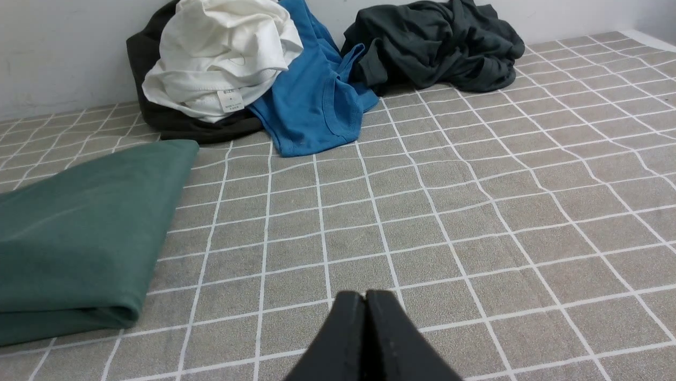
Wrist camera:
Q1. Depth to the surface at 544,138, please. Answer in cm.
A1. approximately 48.7 centimetres

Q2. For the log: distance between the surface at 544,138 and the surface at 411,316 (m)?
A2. approximately 0.270 metres

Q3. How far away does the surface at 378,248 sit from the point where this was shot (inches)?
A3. approximately 14.9 inches

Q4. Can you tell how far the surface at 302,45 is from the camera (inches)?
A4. approximately 24.0 inches

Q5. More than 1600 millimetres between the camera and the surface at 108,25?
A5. no

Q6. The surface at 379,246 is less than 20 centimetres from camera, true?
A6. no

